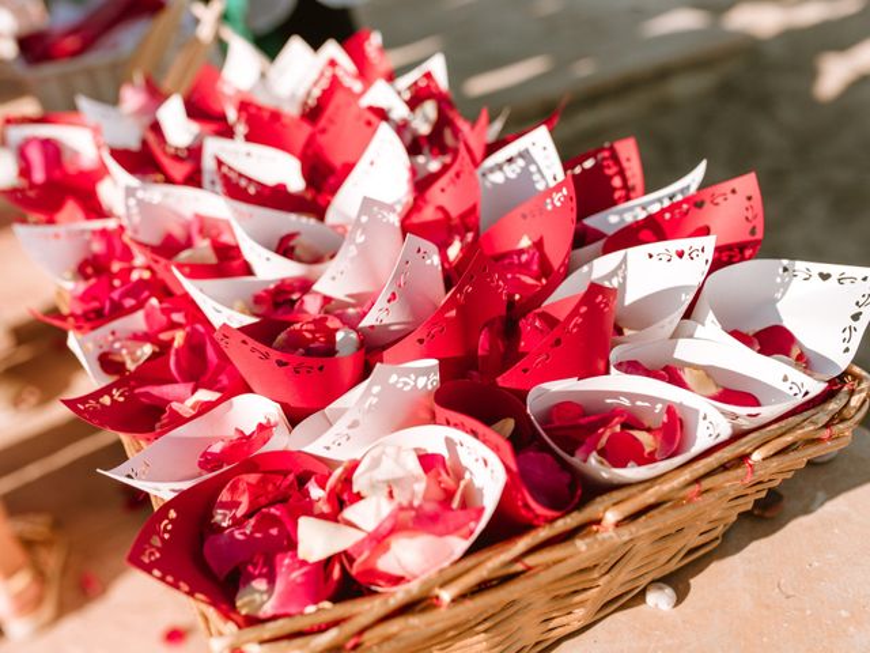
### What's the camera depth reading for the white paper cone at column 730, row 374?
~17.3 inches

